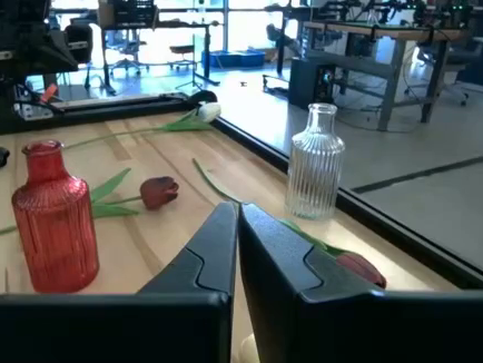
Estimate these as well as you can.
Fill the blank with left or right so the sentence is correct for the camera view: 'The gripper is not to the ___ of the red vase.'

left

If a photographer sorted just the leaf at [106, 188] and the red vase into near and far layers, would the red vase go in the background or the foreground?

the foreground

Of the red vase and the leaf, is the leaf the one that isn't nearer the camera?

yes

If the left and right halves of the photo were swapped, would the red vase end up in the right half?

yes

